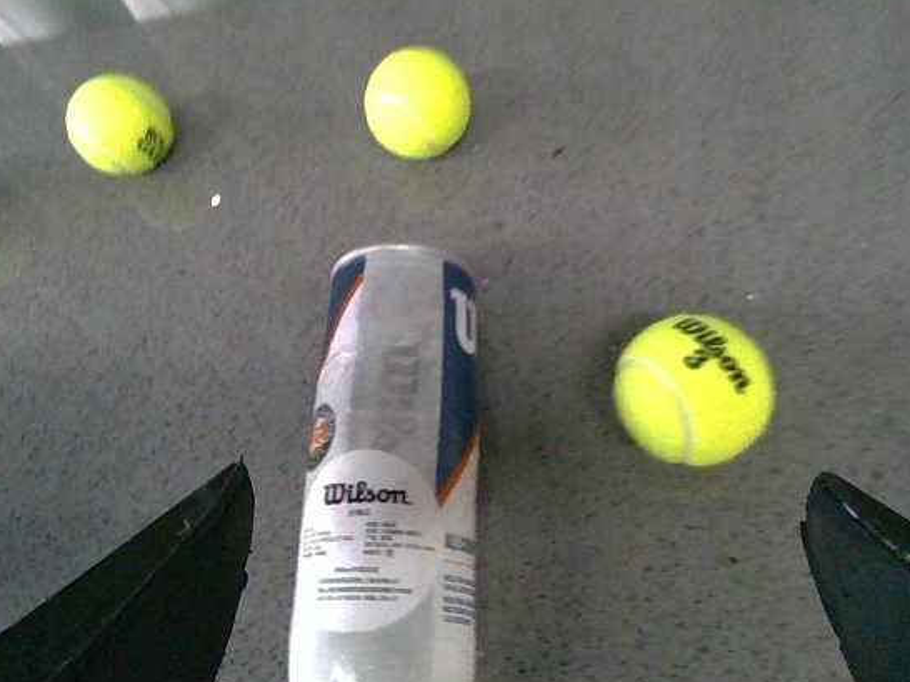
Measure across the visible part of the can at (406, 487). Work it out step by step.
True size: about 7.1 cm
Opposite edges: (304, 486), (476, 489)
Apparent size = sqrt((476 - 304)^2 + (489 - 486)^2) = 172 px
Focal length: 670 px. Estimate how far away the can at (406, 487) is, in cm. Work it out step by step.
Depth = focal length * true size / apparent size = 670 * 7.1 / 172 = 27.7 cm
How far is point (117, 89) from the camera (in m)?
0.47
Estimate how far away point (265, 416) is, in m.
0.37
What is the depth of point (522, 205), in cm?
41.7
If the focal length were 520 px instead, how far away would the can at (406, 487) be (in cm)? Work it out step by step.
Depth = focal length * true size / apparent size = 520 * 7.1 / 172 = 21.5 cm
